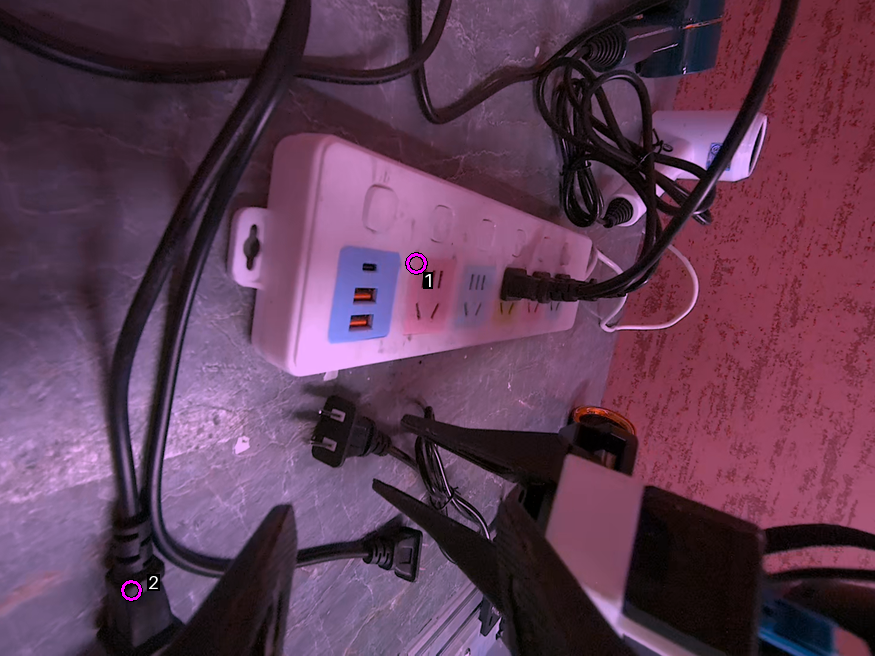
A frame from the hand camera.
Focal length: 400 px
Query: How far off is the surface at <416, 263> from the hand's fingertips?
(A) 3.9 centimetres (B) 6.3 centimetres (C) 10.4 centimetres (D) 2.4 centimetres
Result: C
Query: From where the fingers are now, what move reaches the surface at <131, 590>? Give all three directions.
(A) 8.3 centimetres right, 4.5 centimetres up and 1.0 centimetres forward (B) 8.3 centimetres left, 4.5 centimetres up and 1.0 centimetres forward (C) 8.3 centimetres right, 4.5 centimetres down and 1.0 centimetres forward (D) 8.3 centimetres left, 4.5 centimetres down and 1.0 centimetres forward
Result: D
